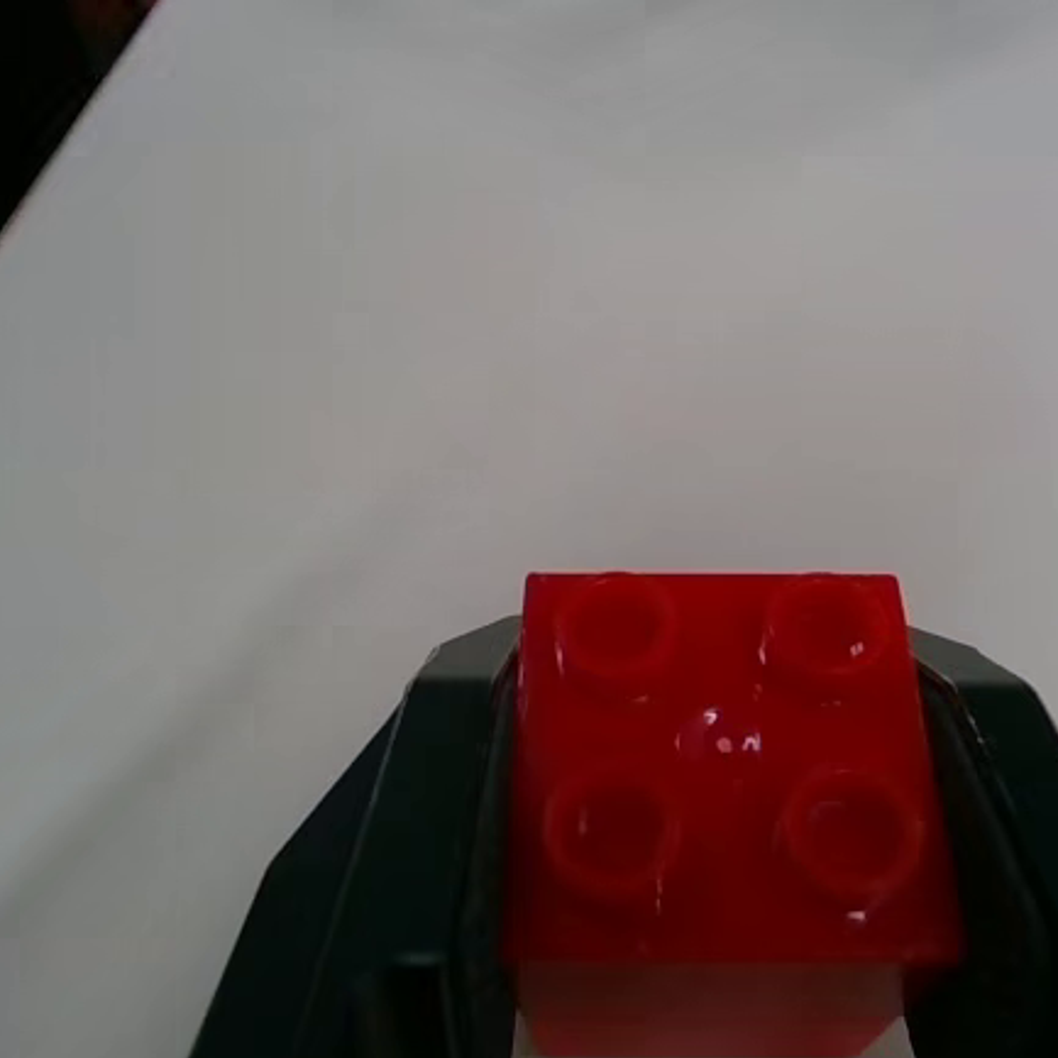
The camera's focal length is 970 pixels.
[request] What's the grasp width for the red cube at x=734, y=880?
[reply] 3.1 centimeters
